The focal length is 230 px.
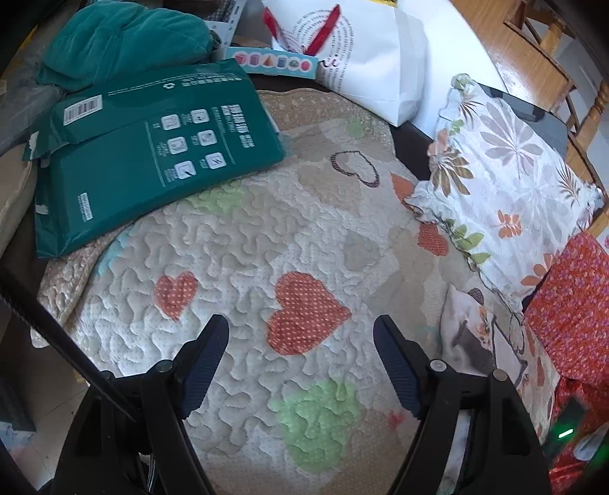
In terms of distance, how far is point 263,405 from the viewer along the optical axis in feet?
0.542

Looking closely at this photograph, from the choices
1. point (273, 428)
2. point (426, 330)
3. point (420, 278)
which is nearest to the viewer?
point (273, 428)

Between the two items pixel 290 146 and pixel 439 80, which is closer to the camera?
pixel 290 146

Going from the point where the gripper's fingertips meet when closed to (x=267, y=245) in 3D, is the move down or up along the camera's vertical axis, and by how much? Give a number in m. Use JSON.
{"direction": "up", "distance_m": 0.046}

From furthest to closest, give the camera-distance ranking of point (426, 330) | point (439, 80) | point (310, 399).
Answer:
point (439, 80)
point (426, 330)
point (310, 399)

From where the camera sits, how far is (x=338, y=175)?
37.5 centimetres

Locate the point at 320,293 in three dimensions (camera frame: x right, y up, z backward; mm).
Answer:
(21, -41, -248)

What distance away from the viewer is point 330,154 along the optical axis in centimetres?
40.6

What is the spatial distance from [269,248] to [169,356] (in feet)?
0.489

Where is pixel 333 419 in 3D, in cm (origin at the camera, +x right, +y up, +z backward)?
(3.0, -14.9, -17.5)

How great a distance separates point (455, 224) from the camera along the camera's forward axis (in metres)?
0.401

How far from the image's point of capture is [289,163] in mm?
340

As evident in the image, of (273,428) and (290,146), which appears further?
(290,146)

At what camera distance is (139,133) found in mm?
187

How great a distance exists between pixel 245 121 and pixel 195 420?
338mm

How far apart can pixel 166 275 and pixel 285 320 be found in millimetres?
121

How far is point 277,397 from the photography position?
0.173 metres

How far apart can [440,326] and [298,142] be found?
0.382 metres

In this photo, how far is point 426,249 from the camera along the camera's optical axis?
14.53 inches

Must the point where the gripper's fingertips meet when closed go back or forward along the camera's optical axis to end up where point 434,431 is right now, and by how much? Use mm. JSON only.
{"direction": "back", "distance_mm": 89}

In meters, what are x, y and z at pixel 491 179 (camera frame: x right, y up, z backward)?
(0.399, 0.159, -0.352)

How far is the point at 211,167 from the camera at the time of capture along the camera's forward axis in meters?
0.241

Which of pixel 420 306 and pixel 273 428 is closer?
pixel 273 428

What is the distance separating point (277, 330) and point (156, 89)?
0.323 m

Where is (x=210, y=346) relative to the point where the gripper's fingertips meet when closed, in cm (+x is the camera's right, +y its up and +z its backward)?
(-3.9, -0.4, 4.0)

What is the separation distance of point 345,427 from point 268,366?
96mm

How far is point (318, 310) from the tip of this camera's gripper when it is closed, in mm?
108
